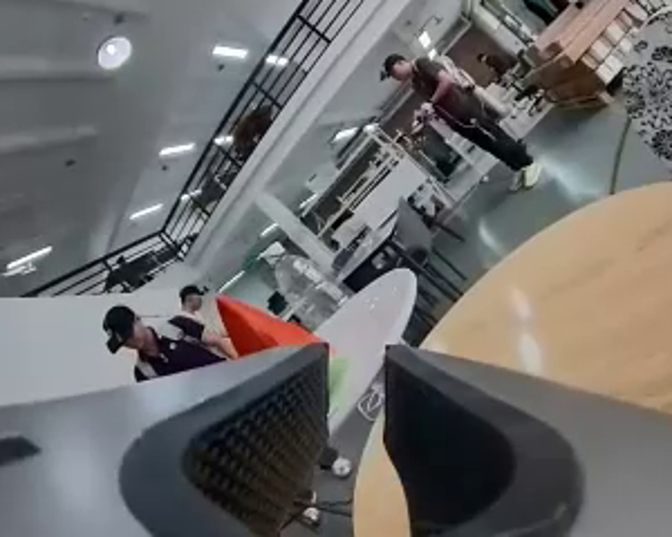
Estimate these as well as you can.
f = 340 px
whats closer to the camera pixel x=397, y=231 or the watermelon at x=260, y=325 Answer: the watermelon at x=260, y=325
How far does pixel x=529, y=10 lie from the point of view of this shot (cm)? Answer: 286.6 centimetres
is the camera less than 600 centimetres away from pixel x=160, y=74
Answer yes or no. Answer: yes
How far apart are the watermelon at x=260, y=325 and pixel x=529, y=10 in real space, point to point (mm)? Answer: 4664 millimetres
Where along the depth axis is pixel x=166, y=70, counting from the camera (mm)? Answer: 4321 millimetres
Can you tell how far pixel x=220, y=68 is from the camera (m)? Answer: 4.558 metres
